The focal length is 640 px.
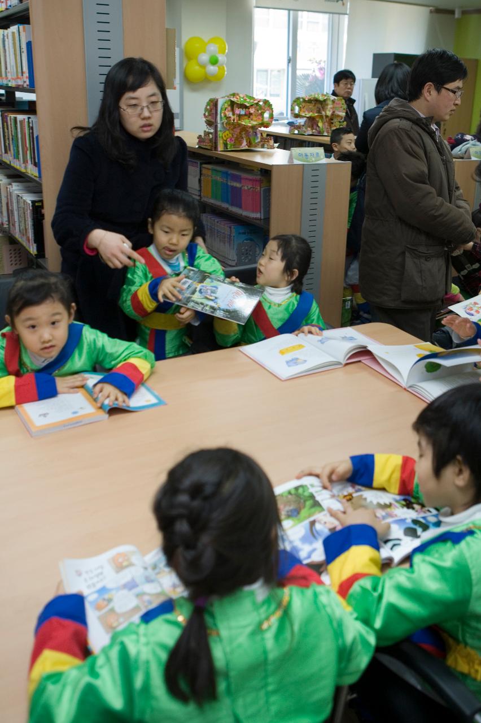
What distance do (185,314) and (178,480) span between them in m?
1.37

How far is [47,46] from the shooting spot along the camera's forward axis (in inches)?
92.5

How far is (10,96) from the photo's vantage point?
16.2 ft

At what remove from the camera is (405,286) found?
2.71 metres

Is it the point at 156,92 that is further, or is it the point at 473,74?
the point at 473,74

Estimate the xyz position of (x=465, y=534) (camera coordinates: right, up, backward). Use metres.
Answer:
(0.36, -0.28, -1.01)

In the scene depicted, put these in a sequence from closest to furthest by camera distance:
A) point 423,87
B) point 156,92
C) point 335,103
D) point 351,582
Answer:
1. point 351,582
2. point 156,92
3. point 423,87
4. point 335,103

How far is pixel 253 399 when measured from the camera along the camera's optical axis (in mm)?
1743

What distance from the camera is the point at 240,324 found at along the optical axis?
89.6 inches

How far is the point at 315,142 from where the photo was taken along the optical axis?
545cm

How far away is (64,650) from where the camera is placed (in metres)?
0.87

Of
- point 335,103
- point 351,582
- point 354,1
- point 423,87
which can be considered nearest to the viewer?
point 351,582

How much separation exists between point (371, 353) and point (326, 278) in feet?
5.55

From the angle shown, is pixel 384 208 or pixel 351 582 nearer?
pixel 351 582

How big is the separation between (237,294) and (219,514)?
1.36 metres

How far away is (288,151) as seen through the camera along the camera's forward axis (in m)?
3.93

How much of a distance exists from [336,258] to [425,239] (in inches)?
40.0

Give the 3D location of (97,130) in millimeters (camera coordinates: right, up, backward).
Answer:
(-475, 770, -2125)

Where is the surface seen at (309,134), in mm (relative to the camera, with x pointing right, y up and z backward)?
(599, 1966, -5518)

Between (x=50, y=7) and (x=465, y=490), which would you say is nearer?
(x=465, y=490)

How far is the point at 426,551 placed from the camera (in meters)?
1.03

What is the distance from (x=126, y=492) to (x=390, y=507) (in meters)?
0.53

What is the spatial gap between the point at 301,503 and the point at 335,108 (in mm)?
4858
